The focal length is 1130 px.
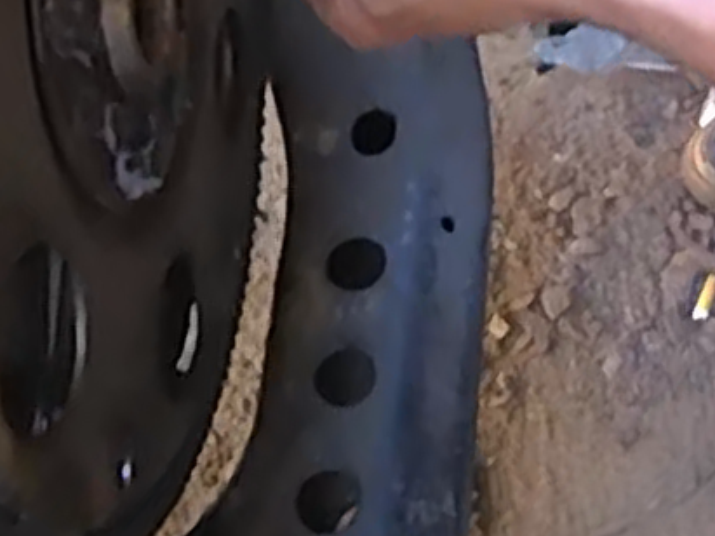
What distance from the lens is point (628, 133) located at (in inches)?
39.23

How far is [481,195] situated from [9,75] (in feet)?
1.212

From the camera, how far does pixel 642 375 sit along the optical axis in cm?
89.7

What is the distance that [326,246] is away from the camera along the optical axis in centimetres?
59.9

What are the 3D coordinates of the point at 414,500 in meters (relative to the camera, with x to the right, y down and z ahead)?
(0.027, 0.108, 0.525)

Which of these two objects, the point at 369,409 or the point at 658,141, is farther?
the point at 658,141

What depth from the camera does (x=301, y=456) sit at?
54.6 centimetres

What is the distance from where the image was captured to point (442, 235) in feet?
1.945

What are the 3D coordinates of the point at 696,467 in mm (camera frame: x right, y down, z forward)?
(264, 155, 854)

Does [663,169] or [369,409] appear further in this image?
[663,169]

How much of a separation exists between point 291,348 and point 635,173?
49.9 cm

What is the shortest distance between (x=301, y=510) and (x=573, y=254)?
0.489 meters

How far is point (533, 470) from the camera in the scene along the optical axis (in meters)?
0.882

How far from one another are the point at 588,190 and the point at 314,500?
53.2 centimetres

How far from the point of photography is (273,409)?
22.18 inches

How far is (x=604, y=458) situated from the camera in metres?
0.868

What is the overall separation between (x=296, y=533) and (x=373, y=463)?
1.87 inches

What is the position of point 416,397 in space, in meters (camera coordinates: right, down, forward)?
(0.029, 0.063, 0.548)

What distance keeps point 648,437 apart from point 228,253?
1.695ft

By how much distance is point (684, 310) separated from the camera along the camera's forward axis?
907 millimetres
